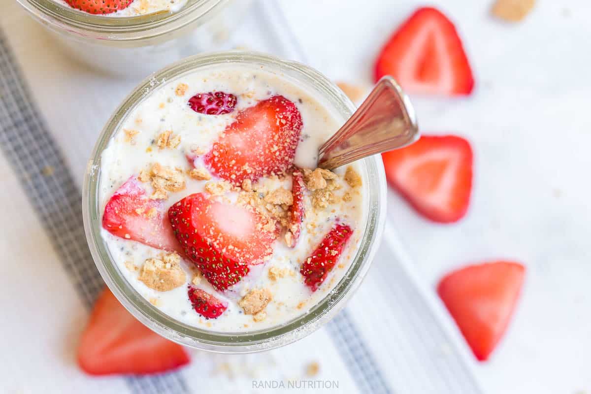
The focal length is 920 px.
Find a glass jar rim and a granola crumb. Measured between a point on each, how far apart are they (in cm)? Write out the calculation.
Glass jar rim: pixel (271, 332), depth ≈ 26.7 cm
Granola crumb: pixel (163, 273), depth ≈ 25.9 cm
Gap across the image ≈ 3.5 cm
Depth gap = 26.7 − 25.9 = 0.8 cm
Distance = √(gap across the image² + depth gap²) = √(3.5² + 0.8²) = 3.6 cm
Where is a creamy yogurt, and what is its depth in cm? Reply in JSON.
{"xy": [203, 138], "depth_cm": 26.3}
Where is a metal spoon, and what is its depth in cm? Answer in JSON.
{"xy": [372, 127], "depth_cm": 23.7}
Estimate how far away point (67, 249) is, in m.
0.313
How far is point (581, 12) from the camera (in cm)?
34.2
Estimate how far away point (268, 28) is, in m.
0.323
